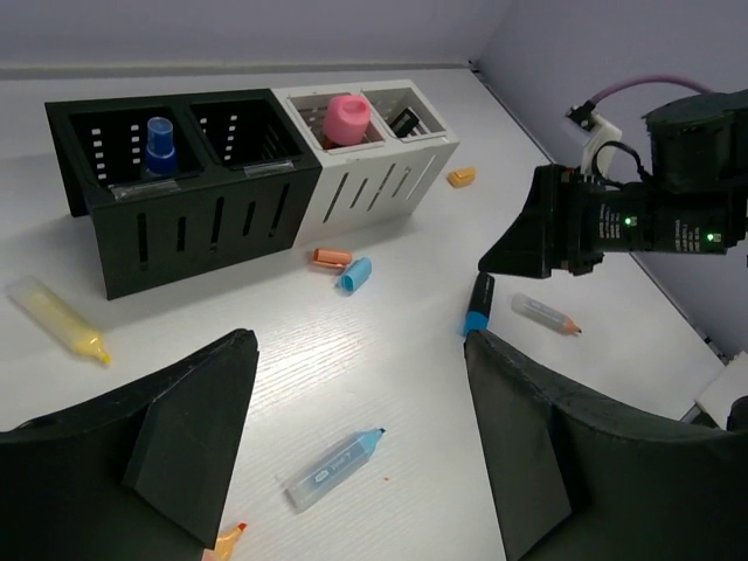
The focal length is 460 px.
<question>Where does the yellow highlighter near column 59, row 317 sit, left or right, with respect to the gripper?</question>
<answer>left</answer>
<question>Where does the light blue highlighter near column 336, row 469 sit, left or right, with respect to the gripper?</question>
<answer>left</answer>
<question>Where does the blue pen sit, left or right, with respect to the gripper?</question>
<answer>left</answer>
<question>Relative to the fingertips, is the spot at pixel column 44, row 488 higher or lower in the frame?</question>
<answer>lower</answer>
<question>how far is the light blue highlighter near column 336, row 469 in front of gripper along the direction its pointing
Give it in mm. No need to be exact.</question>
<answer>42</answer>
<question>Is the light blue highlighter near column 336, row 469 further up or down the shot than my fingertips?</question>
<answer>down</answer>
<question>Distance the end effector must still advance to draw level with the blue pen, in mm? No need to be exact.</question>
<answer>214</answer>
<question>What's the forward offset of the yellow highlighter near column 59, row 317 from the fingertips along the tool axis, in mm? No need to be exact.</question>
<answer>135</answer>
